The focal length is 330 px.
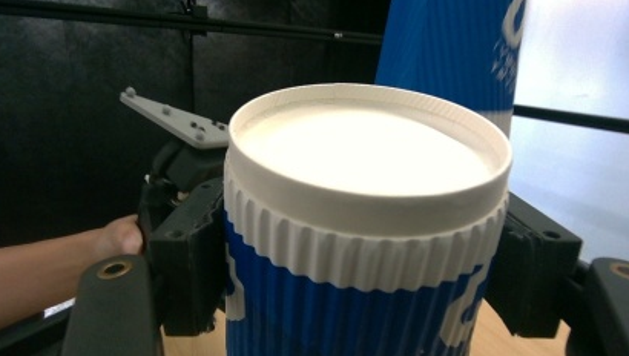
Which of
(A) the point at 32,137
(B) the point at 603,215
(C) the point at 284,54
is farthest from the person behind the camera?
(B) the point at 603,215

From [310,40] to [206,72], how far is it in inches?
16.34

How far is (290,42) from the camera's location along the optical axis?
126.1cm

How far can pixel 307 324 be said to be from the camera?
2.41 inches

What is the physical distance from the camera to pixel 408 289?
0.06 m

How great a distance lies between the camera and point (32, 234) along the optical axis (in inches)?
42.38

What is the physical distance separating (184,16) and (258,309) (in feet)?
3.77

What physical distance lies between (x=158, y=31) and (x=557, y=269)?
1.25 meters

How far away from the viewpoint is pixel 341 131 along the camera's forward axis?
7.7 cm

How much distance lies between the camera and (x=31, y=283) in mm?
284

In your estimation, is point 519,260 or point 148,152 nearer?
point 519,260

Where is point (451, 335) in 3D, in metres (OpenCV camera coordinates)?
(0.028, 0.032, 0.066)

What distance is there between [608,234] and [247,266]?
190.2cm

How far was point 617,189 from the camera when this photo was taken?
139.0 centimetres

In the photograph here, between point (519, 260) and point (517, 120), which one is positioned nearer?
point (519, 260)

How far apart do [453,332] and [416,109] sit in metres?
0.06

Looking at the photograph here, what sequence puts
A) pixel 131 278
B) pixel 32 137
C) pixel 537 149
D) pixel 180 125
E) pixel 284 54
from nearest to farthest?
pixel 131 278 < pixel 180 125 < pixel 32 137 < pixel 284 54 < pixel 537 149

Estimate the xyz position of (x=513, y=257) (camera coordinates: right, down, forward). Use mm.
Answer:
(44, 17, 73)

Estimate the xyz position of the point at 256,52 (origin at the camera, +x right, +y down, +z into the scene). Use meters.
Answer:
(-0.212, -0.462, 1.231)

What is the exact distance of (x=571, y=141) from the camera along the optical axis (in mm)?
1511

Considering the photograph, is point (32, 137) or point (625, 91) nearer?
point (32, 137)

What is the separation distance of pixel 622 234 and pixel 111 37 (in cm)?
206.7

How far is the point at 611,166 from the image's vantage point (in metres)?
1.40
